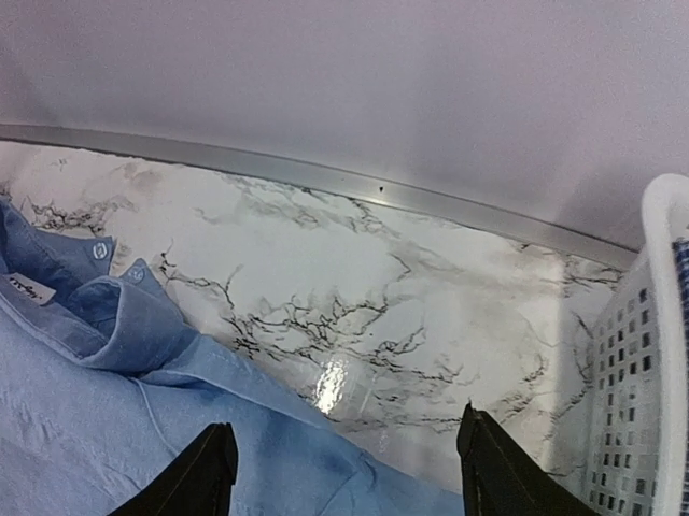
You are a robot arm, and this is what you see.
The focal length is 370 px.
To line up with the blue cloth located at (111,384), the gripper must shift left.
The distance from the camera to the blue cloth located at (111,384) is 13.0 centimeters.
